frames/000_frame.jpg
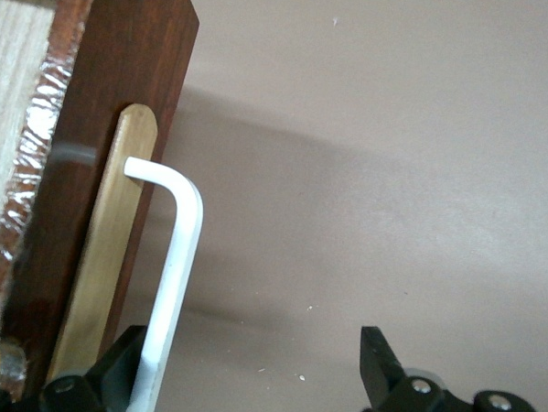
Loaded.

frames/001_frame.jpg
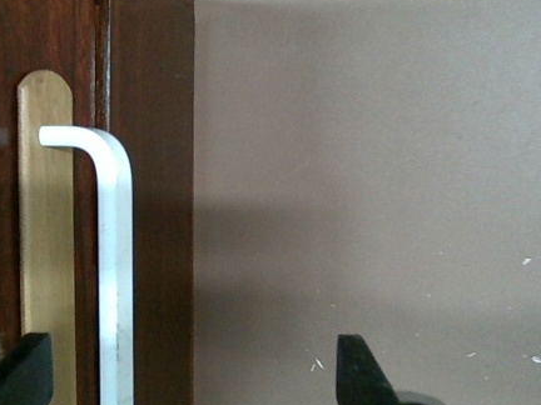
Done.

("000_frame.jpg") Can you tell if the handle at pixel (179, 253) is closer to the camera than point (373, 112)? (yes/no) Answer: Yes.
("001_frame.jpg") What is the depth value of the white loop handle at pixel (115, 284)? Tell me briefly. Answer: Close to 166 mm.
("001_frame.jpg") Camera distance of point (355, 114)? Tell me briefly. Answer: 294 mm, roughly.
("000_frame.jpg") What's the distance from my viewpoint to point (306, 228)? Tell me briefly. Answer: Close to 284 mm.
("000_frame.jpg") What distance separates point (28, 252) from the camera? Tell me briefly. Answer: 112 mm or so.
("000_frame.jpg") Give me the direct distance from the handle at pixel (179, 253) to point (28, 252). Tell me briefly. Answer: Around 47 mm, point to point.
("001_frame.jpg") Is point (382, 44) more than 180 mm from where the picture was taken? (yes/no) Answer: Yes.
